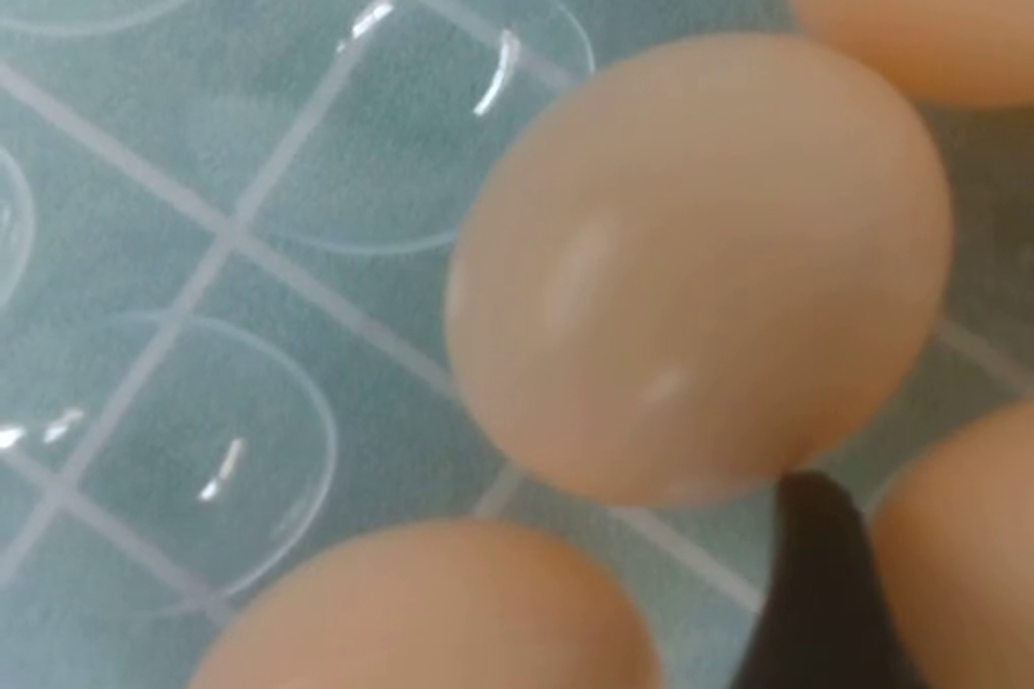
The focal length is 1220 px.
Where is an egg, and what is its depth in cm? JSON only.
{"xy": [697, 277], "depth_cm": 11.4}
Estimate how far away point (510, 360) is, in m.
0.122
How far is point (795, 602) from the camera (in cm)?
9.1
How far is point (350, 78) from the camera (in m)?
0.160
